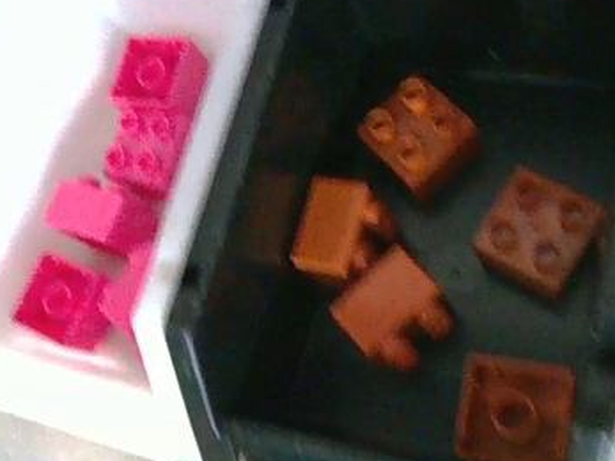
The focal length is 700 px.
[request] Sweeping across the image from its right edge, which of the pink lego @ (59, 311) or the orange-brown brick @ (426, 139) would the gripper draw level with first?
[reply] The orange-brown brick
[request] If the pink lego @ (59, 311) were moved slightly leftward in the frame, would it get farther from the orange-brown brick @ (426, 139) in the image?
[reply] Yes
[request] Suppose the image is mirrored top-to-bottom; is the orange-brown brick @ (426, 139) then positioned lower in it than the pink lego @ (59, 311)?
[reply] Yes
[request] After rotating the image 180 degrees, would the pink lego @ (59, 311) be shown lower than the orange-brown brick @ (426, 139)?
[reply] No
